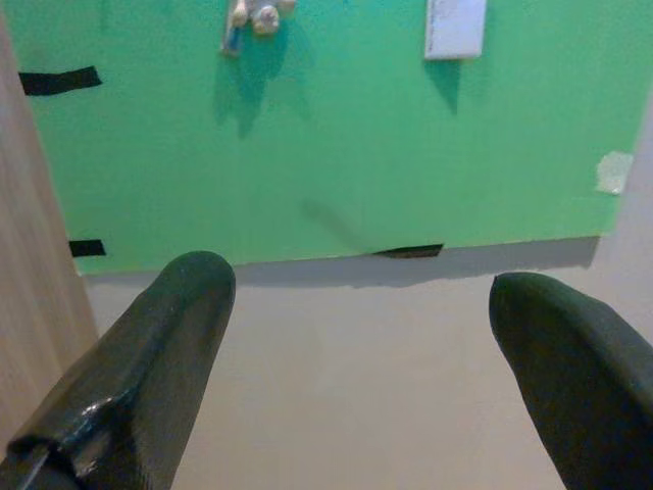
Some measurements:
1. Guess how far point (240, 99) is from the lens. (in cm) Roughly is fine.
Estimated at 38 centimetres.
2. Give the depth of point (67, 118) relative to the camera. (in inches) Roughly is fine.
About 14 inches from the camera.
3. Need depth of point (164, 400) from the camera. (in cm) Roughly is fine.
Somewhere near 7 centimetres.
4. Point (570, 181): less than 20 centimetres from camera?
no
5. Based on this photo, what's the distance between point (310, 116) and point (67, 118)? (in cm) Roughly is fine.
The distance is about 22 centimetres.
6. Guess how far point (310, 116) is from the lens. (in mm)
Looks like 401 millimetres.
